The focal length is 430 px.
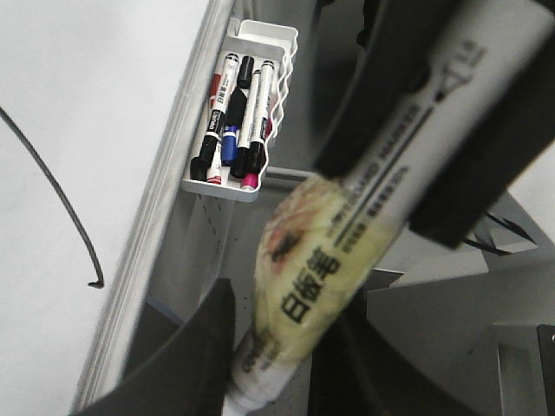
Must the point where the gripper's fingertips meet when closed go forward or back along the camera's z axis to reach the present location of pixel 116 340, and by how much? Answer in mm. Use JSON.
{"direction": "forward", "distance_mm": 107}

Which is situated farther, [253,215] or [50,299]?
[253,215]

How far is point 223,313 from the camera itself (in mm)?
93

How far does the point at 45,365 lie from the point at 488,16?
0.222 meters

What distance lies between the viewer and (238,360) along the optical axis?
10.6 centimetres

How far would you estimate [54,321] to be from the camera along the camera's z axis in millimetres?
207

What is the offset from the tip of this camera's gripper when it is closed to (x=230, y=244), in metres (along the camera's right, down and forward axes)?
(-0.125, 0.109, 1.007)

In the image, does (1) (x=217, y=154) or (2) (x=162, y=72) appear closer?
(2) (x=162, y=72)

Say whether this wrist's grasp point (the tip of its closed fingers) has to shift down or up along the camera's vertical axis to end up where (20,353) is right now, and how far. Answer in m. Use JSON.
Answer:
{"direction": "down", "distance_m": 0.040}

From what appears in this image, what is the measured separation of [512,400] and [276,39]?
1.751 ft

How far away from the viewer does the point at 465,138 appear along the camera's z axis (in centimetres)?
7.2

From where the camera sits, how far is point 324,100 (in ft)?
4.385

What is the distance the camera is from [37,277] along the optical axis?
20.5cm

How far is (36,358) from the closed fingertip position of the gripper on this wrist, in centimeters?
14.5

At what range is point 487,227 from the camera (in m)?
0.493

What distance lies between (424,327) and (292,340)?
63.1 centimetres

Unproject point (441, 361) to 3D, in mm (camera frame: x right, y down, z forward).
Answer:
(227, 238, 599)

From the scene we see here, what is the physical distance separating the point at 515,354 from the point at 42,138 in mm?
494

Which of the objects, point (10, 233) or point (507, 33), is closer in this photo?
point (507, 33)

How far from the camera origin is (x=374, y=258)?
3.33 inches

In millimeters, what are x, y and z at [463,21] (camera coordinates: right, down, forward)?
(29, -27, 68)

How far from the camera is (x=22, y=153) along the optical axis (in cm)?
21.0

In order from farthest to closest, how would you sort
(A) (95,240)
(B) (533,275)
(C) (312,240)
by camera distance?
1. (B) (533,275)
2. (A) (95,240)
3. (C) (312,240)

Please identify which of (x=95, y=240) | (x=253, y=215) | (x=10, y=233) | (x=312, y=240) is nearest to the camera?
(x=312, y=240)

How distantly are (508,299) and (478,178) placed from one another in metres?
0.514

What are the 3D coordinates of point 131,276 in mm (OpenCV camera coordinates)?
(-80, 47, 235)

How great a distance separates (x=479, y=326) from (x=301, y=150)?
791mm
